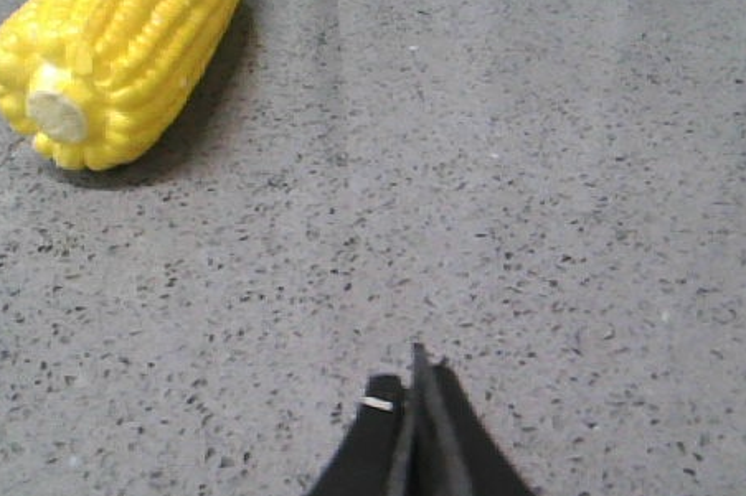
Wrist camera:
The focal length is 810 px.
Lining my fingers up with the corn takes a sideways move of 8.5 cm left.
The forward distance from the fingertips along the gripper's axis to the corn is 11.8 cm.
